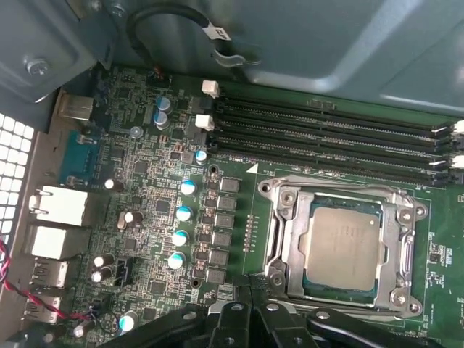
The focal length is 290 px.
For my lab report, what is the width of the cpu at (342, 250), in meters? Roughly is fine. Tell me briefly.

The width across the cpu at (342, 250) works out to 0.04 m.

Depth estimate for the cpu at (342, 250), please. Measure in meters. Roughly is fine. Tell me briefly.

Relative to the camera, the cpu at (342, 250) sits at a depth of 0.16 m.

